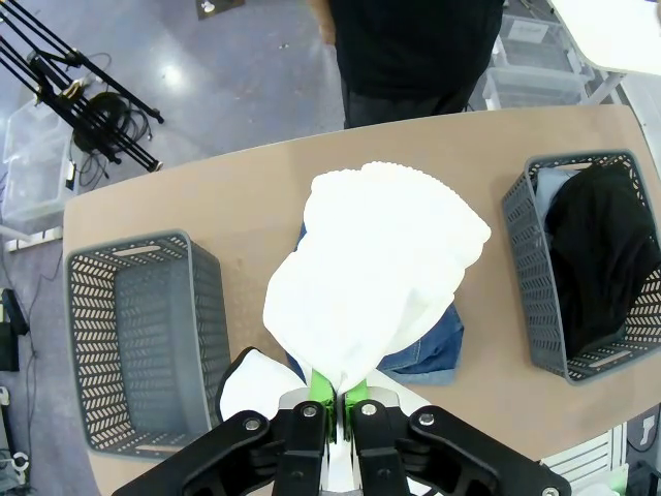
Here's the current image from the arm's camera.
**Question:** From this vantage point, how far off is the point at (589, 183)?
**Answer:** approximately 40.0 centimetres

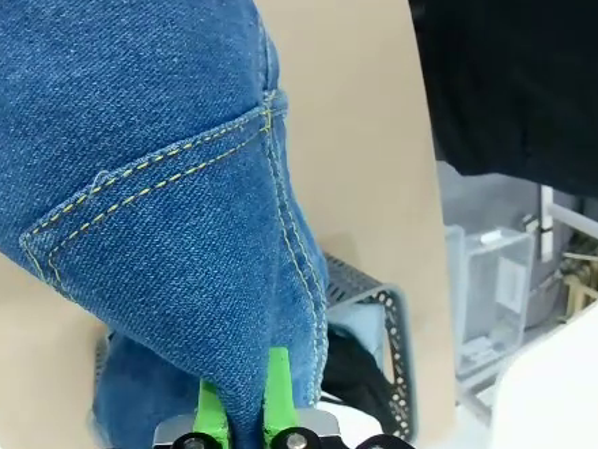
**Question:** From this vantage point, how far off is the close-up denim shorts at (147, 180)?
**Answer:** approximately 10.8 centimetres

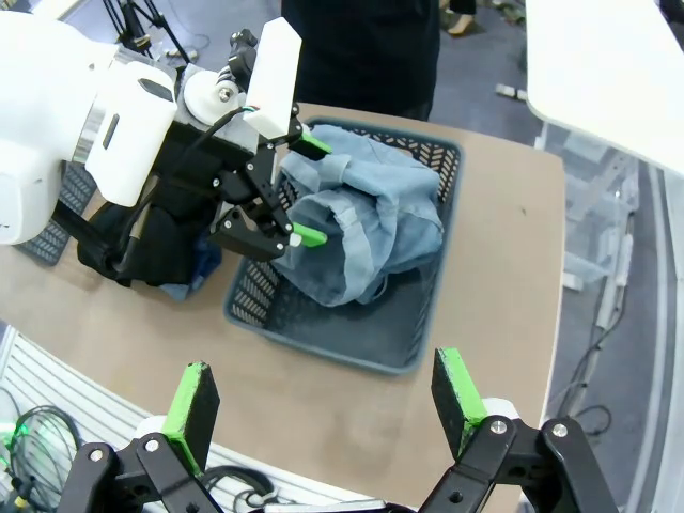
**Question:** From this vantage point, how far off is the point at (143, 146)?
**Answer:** approximately 19.1 centimetres

